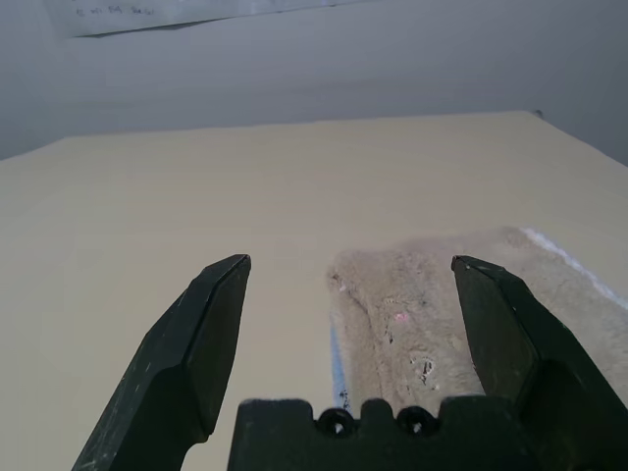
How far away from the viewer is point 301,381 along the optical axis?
239mm

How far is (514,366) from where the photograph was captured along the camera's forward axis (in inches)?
3.27

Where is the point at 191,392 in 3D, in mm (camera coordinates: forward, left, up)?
(78, 24, -31)

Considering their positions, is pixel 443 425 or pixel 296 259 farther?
pixel 296 259

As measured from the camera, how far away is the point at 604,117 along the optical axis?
986 mm

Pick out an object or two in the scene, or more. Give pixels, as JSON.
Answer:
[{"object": "towel", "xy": [432, 325]}]

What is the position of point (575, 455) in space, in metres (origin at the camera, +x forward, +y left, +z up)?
(0.069, -0.048, -0.039)

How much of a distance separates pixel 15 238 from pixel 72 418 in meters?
0.337

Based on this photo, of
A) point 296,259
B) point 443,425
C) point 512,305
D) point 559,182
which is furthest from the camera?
point 559,182

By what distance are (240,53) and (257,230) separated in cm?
72.3

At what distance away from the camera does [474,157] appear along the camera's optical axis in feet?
2.011

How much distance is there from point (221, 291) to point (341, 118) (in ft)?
3.282

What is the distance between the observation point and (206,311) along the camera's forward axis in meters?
0.089

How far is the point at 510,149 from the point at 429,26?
0.453m

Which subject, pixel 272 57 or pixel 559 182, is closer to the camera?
pixel 559 182

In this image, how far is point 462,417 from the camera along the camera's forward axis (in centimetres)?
6.5

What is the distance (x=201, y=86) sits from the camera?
1025 mm

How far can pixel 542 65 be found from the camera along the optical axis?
0.932 m
